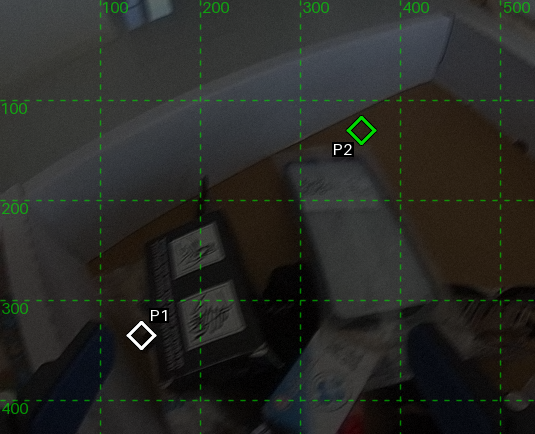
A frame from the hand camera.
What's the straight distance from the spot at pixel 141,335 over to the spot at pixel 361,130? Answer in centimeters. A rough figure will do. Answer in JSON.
{"value_cm": 27}
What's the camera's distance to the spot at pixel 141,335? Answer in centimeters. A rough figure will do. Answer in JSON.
{"value_cm": 22}
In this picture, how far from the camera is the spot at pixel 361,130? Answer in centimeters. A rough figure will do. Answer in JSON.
{"value_cm": 34}
